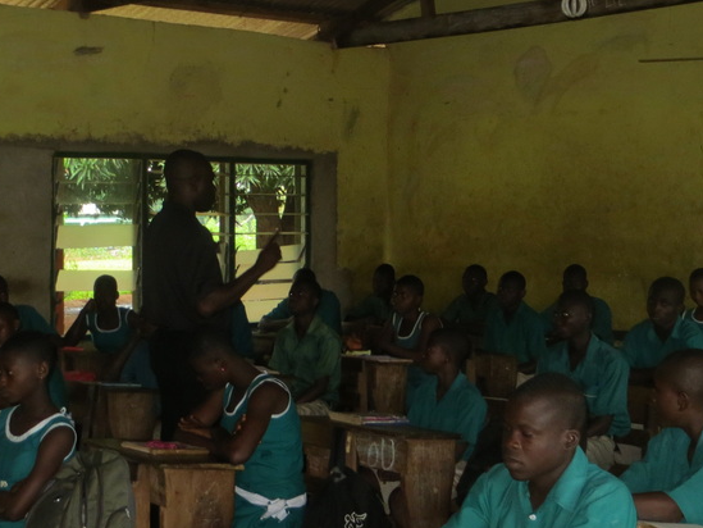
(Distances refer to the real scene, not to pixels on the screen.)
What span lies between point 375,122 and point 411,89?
44 centimetres

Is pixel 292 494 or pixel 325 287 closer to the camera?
pixel 292 494

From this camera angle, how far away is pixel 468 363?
7085 mm

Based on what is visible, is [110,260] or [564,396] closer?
[564,396]

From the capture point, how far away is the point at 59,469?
382cm

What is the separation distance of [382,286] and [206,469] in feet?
19.0

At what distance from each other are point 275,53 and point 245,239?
157 centimetres

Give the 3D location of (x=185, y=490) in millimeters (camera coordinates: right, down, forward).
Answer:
(-554, 751, 4235)

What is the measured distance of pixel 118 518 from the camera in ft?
12.8

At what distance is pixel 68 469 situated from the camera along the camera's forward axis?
388 centimetres

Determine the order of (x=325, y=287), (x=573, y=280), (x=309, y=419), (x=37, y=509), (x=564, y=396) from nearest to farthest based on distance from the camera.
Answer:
(x=564, y=396)
(x=37, y=509)
(x=309, y=419)
(x=573, y=280)
(x=325, y=287)

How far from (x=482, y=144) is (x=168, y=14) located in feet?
9.46

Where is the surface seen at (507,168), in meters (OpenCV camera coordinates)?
(1.32, -0.81, 10.84)

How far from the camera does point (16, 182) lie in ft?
29.5

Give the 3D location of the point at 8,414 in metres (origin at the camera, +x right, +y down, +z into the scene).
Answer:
(-1.08, 0.47, 3.98)

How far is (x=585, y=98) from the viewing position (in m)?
10.3

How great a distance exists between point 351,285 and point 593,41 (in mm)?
2954

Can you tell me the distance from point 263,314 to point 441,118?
2.37m

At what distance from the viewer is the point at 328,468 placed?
5.31 metres

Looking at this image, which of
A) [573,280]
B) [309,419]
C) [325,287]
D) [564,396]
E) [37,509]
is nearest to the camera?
[564,396]

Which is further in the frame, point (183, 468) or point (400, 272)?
point (400, 272)

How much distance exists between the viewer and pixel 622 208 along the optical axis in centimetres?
1014

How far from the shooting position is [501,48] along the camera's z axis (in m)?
10.8
